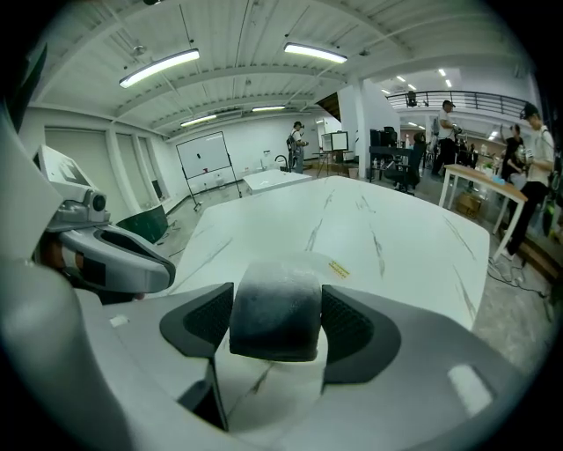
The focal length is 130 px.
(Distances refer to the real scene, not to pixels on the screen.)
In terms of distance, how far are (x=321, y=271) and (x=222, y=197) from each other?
4.144 meters

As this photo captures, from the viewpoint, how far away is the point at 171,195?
153.57 inches

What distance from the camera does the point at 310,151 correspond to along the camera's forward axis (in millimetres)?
5295

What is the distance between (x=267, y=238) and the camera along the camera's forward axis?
28.7 cm

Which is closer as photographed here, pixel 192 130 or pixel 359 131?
pixel 359 131

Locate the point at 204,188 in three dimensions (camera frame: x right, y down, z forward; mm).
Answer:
(-3185, -1390, 5018)

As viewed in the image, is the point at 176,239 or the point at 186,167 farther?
the point at 186,167

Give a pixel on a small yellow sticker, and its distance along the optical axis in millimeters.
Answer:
(339,269), 176 millimeters

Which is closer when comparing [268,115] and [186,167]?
[186,167]

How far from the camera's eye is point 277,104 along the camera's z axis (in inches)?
152.66

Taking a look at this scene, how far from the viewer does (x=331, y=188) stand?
20.25 inches

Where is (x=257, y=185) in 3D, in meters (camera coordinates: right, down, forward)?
(-0.298, -0.465, 1.629)

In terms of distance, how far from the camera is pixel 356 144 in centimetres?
356.7

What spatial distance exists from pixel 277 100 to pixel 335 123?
311.0cm

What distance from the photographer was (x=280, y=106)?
3825mm

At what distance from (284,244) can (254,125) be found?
5784 mm

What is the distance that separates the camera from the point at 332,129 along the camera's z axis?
5109 millimetres

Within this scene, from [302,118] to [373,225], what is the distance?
629.5cm
